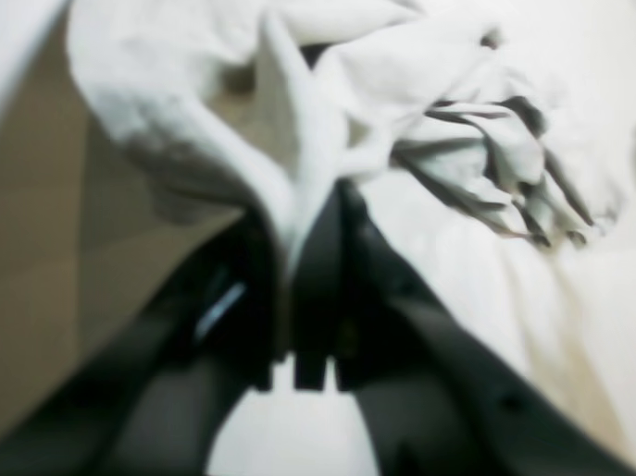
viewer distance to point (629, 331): 63.0 cm.
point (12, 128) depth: 23.0 cm.
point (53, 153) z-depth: 23.9 cm.
